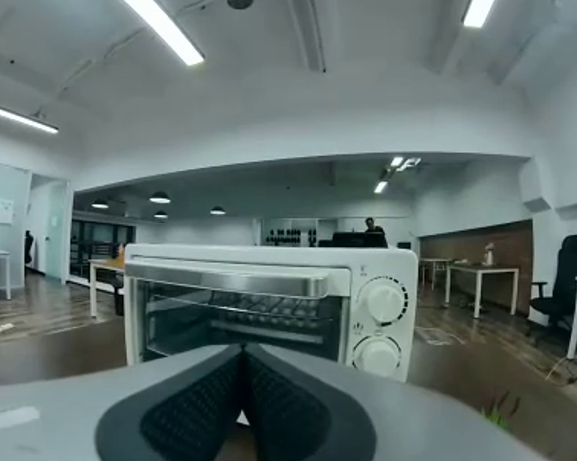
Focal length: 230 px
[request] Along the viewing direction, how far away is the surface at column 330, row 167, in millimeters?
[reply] around 4051 millimeters
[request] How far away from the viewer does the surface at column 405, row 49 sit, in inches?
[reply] around 85.5 inches
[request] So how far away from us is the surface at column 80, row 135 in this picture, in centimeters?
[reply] around 337.8 centimeters
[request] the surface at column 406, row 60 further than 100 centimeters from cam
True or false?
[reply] true
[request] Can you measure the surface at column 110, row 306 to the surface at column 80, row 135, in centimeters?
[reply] around 373.6 centimeters
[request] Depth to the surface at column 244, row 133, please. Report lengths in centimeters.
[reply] around 276.9 centimeters
